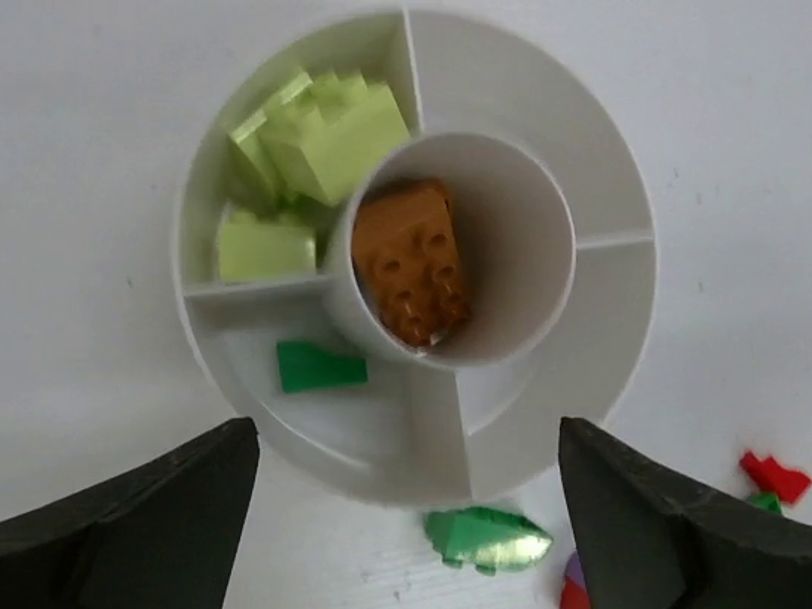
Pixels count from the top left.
**Question:** If the orange-brown lego at 403,239 is dragged toward the red lego at 775,478, which side of the orange-brown lego at 403,239 trails, left or right?
**Answer:** Left

**Question:** If the orange-brown lego at 403,239 is going to bump into the red lego at 775,478 by moving sideways, it has to move which way in the picture, right or left?
**Answer:** Right

